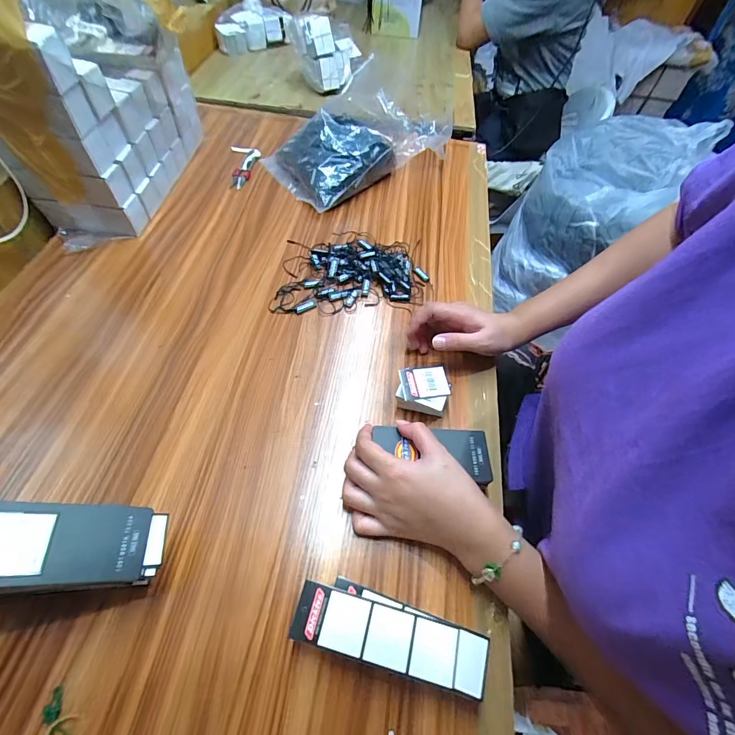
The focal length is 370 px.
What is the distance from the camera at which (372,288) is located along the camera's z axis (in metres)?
0.492

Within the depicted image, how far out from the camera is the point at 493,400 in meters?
0.413

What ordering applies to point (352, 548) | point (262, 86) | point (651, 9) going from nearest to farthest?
1. point (352, 548)
2. point (262, 86)
3. point (651, 9)

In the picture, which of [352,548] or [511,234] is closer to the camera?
[352,548]

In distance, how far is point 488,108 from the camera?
46.09 inches

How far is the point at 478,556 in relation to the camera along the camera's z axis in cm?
28.5

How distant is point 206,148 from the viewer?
0.653 m

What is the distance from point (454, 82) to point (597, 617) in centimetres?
104.0

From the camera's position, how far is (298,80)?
0.840 meters

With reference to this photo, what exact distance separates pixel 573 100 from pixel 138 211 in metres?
1.377

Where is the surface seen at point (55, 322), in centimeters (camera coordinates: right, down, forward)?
(-37.0, -5.4, 43.8)

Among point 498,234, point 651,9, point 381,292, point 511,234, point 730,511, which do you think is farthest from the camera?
point 651,9

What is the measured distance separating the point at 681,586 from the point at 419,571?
0.627 ft

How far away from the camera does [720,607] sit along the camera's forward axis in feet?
0.517

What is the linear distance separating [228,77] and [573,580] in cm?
102.1

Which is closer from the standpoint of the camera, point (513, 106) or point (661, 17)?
point (513, 106)

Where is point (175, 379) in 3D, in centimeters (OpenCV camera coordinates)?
(-20.8, 1.3, 40.0)

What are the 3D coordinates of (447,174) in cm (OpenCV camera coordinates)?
(14.4, -34.8, 66.6)

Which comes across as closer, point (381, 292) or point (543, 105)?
point (381, 292)

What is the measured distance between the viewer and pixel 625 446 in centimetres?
21.0

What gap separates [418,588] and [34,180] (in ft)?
2.073

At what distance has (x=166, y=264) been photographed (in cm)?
50.1

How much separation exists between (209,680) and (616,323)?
14.87 inches
